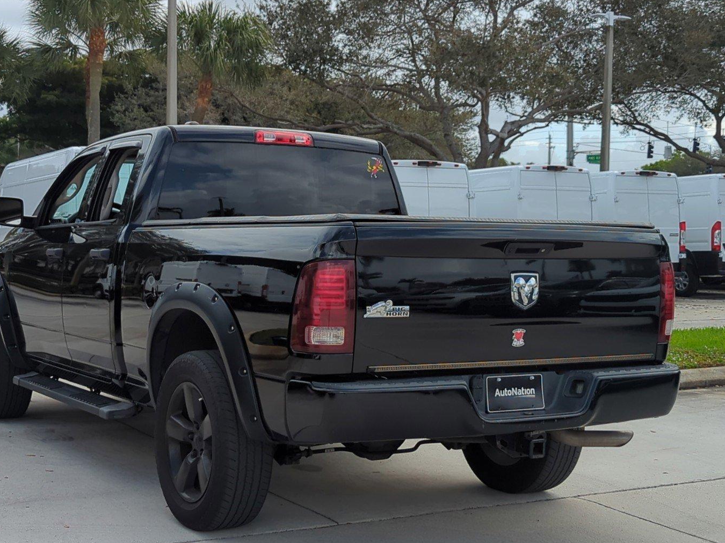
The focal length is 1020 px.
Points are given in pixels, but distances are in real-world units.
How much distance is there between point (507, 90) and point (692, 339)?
63.6 feet

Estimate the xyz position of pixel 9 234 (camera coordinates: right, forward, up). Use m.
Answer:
(-2.68, 7.68, 0.28)

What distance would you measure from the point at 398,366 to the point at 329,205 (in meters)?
2.23

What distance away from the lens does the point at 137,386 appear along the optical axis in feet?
18.8

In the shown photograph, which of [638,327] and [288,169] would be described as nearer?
[638,327]

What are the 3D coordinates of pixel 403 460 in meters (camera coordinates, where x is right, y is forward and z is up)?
(0.26, 6.63, -1.23)

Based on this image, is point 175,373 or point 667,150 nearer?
point 175,373

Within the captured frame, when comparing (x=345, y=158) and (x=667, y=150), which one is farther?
(x=667, y=150)

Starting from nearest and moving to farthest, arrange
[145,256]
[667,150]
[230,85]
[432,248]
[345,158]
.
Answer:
[432,248] < [145,256] < [345,158] < [230,85] < [667,150]

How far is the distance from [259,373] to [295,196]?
2.02 m

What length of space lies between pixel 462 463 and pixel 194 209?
93.8 inches

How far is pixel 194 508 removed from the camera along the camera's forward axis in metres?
4.77

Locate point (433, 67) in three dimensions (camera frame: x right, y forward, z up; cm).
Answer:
(210, 3013, 601)

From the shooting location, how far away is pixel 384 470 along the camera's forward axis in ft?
20.7

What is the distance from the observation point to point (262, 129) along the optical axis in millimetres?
6180

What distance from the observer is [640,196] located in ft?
67.2

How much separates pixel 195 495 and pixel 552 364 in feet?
5.93

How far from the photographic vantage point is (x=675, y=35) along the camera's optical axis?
3218 cm

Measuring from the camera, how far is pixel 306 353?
4.11 metres

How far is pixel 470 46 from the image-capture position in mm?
29241

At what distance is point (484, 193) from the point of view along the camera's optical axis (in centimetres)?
1969

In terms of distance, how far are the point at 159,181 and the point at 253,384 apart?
6.10 ft

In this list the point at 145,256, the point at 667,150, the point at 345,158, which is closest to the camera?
the point at 145,256
